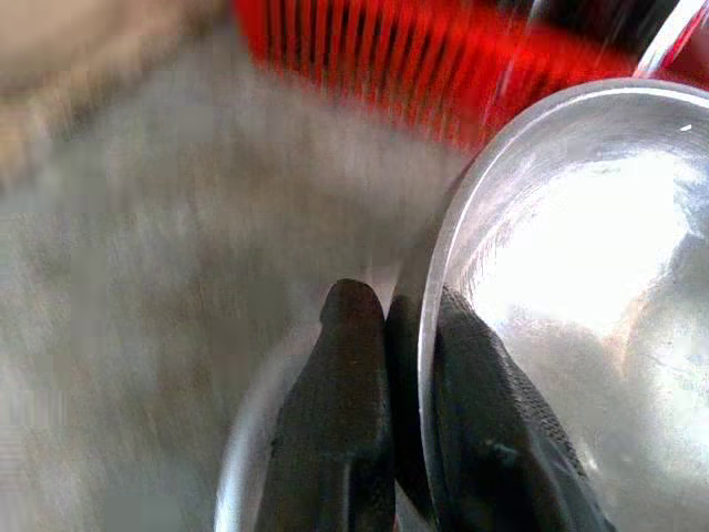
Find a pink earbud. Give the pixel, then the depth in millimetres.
not in this picture
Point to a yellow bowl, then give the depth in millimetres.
not in the image
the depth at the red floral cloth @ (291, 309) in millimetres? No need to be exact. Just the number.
no red floral cloth visible
